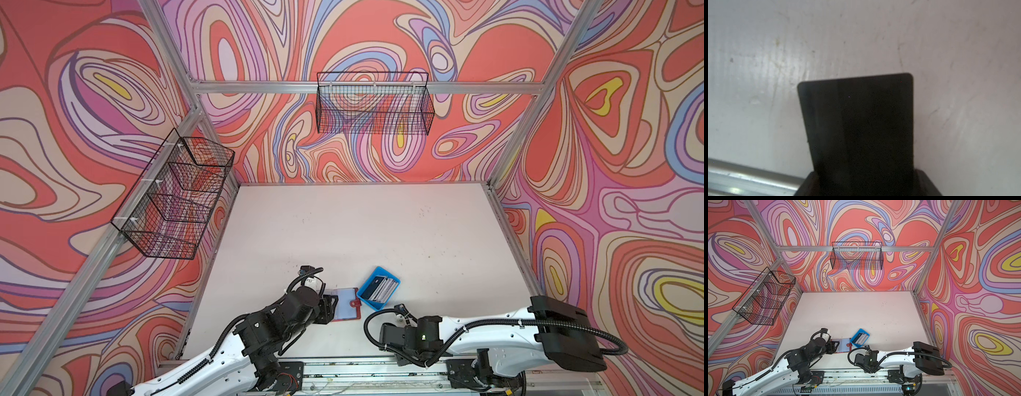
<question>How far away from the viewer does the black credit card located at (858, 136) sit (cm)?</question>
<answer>Approx. 8.5cm</answer>
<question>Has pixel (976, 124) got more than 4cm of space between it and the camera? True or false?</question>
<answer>True</answer>
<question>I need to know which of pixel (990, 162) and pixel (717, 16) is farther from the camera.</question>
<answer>Pixel (990, 162)</answer>
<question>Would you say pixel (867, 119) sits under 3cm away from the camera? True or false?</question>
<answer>False</answer>
